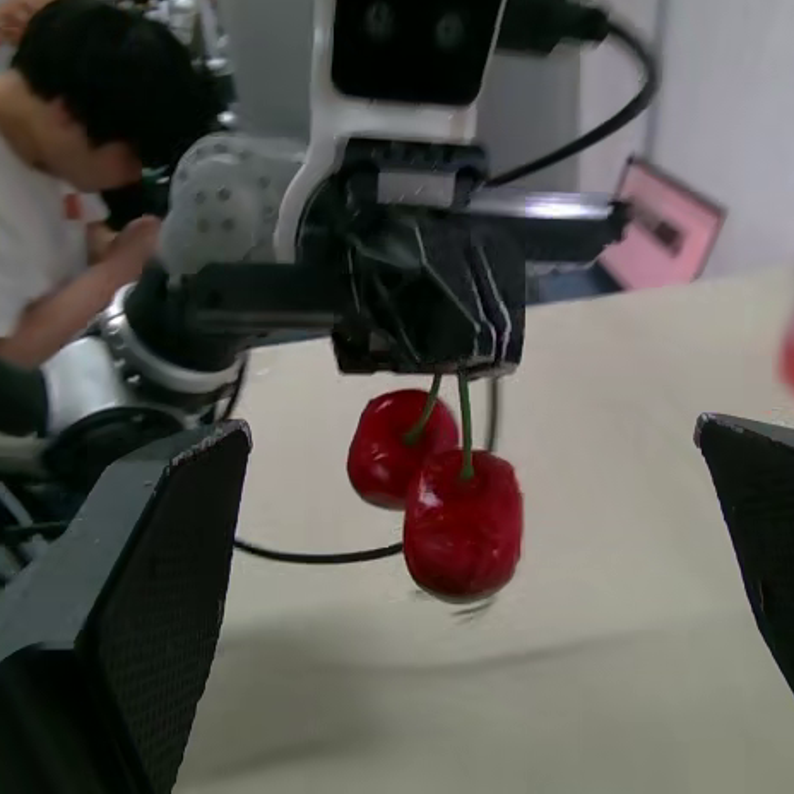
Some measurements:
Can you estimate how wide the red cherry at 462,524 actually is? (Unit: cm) Approximately 2.1 centimetres
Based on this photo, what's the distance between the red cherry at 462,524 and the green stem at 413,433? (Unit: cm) Approximately 2.7 centimetres
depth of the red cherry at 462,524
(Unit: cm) Approximately 11.4 centimetres
